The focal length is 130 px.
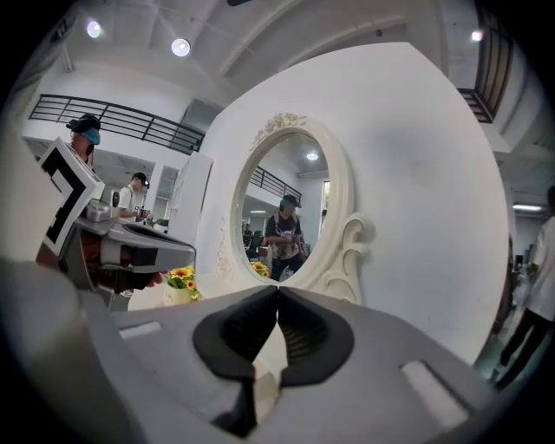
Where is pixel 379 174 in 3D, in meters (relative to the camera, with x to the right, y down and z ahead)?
(0.232, -0.111, 0.250)

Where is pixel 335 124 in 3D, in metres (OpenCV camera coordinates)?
(0.173, -0.304, 0.332)

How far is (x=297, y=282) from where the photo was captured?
0.30m

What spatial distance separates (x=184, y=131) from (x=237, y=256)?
4.13 m

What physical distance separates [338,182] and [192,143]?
4.07m

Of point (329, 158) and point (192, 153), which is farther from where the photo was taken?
point (192, 153)

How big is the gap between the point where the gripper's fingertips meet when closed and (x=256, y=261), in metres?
0.42

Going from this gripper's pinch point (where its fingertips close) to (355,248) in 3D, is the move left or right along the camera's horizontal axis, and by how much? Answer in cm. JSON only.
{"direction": "right", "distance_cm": 15.7}

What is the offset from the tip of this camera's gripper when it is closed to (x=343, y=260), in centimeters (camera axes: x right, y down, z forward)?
(14.2, 2.7, 14.7)

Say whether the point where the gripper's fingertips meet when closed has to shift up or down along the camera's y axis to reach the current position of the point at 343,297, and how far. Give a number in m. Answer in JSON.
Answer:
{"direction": "down", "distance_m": 0.105}

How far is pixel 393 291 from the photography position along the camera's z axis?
0.20 m

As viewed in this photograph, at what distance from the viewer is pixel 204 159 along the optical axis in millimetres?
1304

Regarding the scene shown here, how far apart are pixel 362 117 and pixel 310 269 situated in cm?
44.5

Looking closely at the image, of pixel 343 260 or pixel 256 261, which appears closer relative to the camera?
pixel 343 260

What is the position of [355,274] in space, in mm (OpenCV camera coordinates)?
(160, 110, 244)

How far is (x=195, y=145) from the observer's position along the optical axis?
289.6 cm

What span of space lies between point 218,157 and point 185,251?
4.626 ft

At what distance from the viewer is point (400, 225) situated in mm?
213

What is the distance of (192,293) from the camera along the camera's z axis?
1.481ft

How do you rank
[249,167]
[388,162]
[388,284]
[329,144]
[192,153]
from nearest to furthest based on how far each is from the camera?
[388,284], [388,162], [329,144], [249,167], [192,153]

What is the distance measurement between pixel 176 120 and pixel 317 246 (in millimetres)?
4536

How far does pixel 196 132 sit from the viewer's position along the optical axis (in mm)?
2834

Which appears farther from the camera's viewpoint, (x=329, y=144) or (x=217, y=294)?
(x=217, y=294)

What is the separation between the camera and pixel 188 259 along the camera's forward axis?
0.14 m

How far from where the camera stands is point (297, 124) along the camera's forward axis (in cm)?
38.7

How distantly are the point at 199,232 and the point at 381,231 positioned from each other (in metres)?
1.45

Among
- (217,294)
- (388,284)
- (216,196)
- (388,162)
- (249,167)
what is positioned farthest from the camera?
(216,196)
